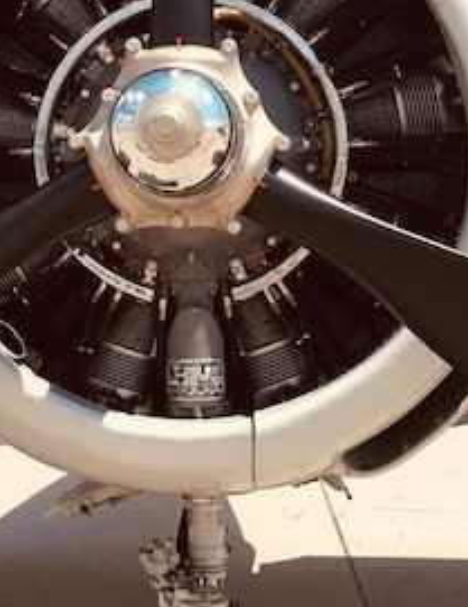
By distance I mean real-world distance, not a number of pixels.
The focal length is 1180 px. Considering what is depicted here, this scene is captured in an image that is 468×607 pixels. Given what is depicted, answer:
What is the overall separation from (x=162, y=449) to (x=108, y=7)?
1.37 m

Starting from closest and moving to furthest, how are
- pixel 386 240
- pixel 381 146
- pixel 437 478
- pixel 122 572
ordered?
pixel 386 240 → pixel 381 146 → pixel 122 572 → pixel 437 478

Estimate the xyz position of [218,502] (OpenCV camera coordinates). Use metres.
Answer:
(-0.05, 0.58, 3.51)

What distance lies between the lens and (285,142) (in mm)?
3037

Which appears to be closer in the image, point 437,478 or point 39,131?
point 39,131

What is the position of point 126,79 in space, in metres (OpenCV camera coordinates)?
(-0.27, -0.57, 2.98)

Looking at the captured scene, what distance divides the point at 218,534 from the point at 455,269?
3.64 ft

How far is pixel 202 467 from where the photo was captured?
3194mm

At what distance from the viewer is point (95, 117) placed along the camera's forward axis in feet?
10.0

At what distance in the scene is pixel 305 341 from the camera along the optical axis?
138 inches

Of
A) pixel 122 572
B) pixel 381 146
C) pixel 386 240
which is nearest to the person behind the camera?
pixel 386 240

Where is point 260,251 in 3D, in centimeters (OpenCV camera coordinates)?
(8, -15, 347)

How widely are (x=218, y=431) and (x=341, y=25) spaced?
1.28m

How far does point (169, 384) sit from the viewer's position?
331cm

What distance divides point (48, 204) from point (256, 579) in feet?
13.9

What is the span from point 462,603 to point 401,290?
380 centimetres

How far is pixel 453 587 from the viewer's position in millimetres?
6611

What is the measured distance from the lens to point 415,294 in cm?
294

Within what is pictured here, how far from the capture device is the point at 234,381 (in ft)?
11.5

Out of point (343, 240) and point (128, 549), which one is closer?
point (343, 240)

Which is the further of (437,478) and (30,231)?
(437,478)

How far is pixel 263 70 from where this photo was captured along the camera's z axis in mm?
3386

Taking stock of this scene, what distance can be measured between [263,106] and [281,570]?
4.30 meters
